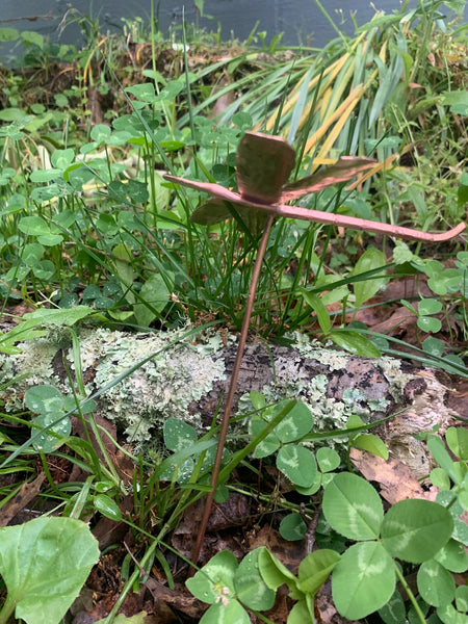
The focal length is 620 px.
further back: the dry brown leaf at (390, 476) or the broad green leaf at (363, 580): the dry brown leaf
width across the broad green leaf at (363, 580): 2.0 cm
